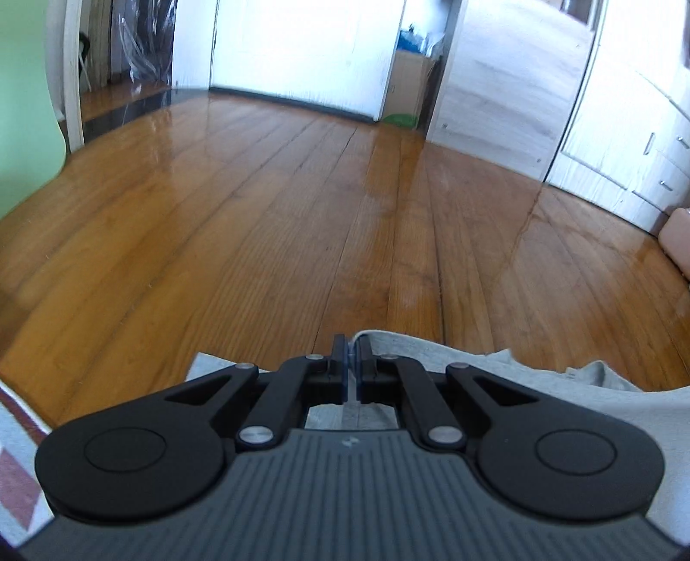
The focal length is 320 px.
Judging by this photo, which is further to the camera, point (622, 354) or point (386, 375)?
point (622, 354)

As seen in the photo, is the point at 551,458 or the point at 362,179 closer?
the point at 551,458

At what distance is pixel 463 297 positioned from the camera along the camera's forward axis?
38.9 cm

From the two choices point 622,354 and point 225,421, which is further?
point 622,354

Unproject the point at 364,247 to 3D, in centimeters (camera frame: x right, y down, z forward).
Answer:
(1.8, -4.7, 43.0)

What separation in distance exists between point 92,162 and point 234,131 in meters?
0.362

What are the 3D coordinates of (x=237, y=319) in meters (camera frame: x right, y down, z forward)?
(-0.113, 0.037, 0.308)

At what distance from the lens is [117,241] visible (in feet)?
1.157

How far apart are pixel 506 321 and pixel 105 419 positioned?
405 millimetres

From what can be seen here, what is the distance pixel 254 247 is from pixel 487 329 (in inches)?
11.77

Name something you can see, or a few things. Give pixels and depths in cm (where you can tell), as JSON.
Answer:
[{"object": "white door", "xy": [298, 48], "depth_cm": 83.0}, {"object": "checked red-and-white cloth", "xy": [17, 466]}]

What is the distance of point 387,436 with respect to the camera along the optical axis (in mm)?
63

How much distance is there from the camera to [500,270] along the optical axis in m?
0.451

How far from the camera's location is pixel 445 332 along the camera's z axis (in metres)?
0.341

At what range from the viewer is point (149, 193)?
1.470 feet

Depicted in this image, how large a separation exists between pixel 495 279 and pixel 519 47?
2.380 feet

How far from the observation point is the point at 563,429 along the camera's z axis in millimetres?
57

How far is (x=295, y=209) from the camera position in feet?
1.548
